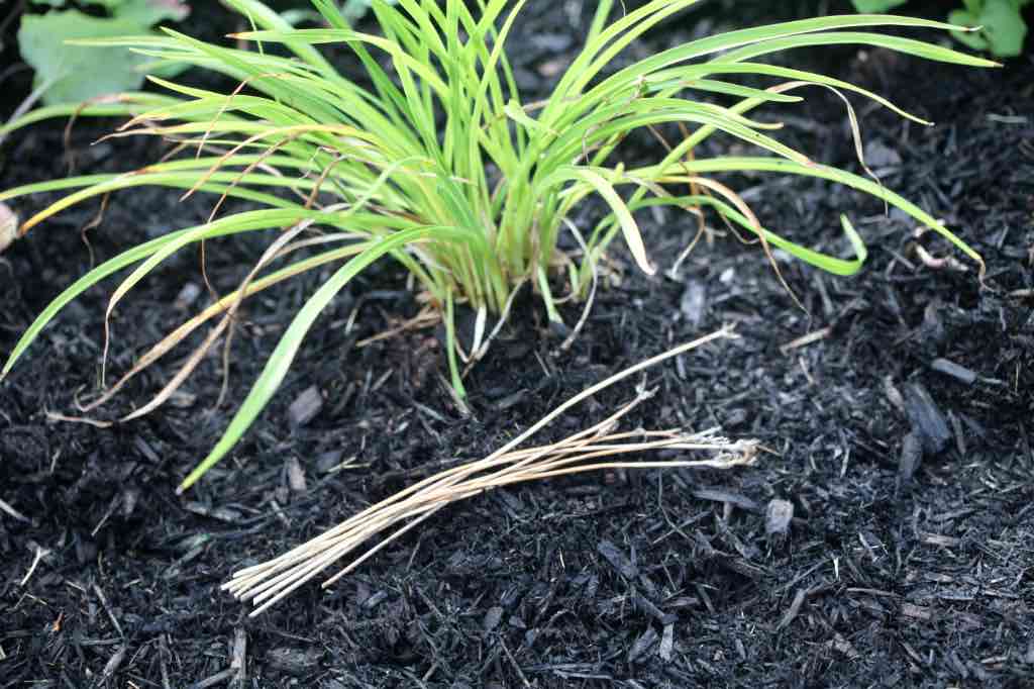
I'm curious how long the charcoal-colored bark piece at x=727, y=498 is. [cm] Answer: 4.2 cm.
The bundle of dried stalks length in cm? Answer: Around 33.6 cm, longest side.
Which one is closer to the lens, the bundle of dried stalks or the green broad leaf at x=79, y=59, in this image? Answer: the bundle of dried stalks
